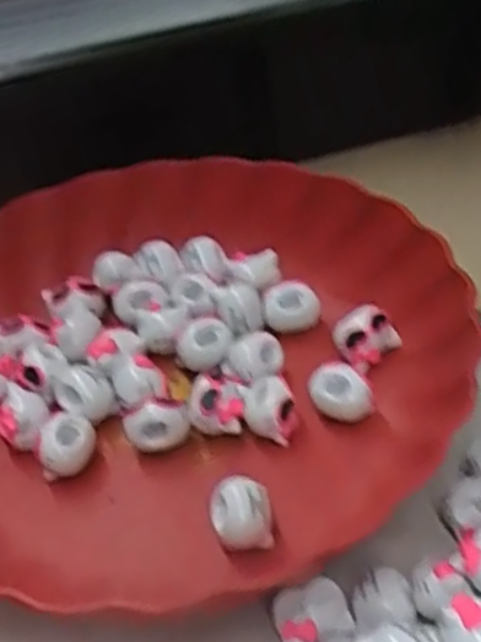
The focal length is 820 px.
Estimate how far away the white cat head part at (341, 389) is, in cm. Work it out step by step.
Edge pixels: (308, 392), (372, 393)
Real size ≈ 2.7 cm
Size in pixels = √((372 − 308)² + (393 − 392)²) = 64 px
Depth = focal length × real size / size in pixels = 820 × 2.7 / 64 = 34.6 cm
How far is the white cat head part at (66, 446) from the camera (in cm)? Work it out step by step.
Edge pixels: (63, 411), (63, 478)
Real size ≈ 2.7 cm
Size in pixels = 478 − 411 = 67 px
Depth = focal length × real size / size in pixels = 820 × 2.7 / 67 = 33.0 cm
